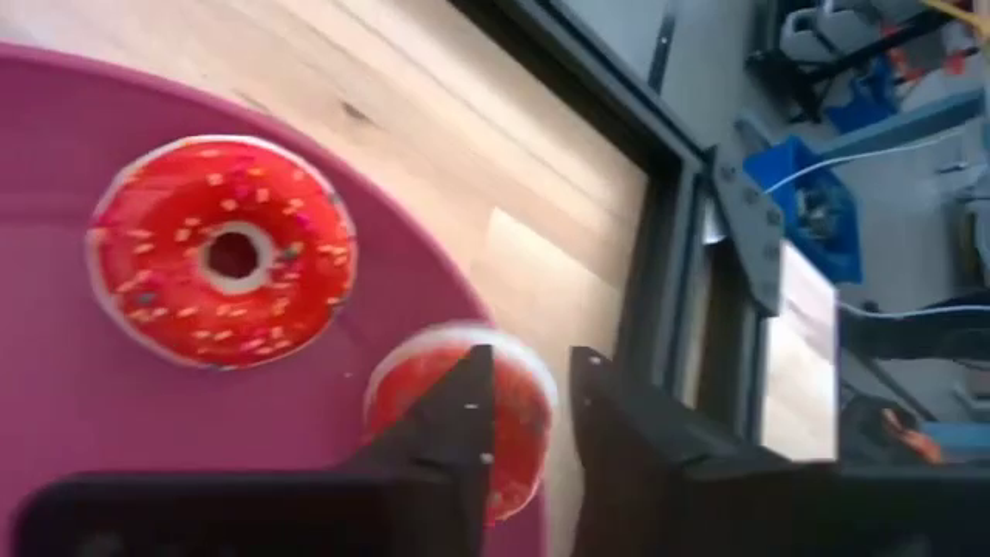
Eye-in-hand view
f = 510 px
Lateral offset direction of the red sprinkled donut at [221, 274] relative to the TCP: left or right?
left

